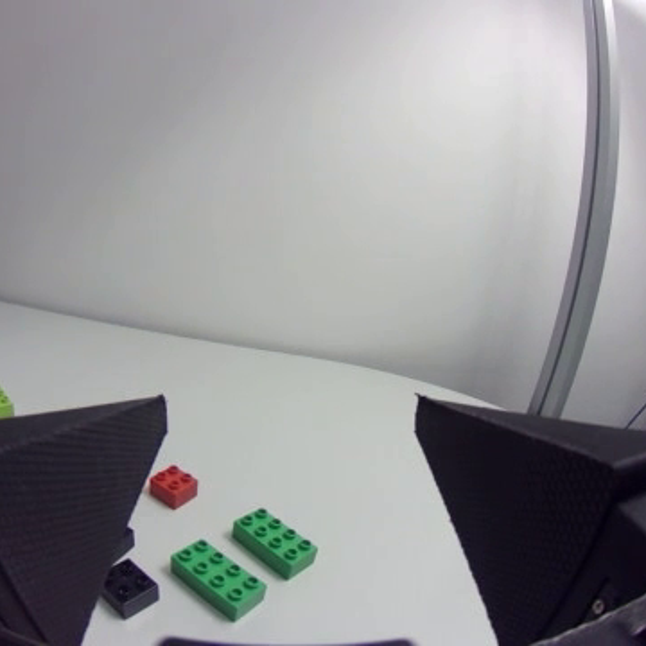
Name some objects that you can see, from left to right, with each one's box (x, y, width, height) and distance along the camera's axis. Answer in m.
- black toy brick: [102, 560, 58, 59], 0.193 m
- red toy brick: [149, 465, 48, 45], 0.310 m
- green toy brick: [170, 540, 97, 81], 0.214 m
- green toy brick: [233, 508, 85, 72], 0.266 m

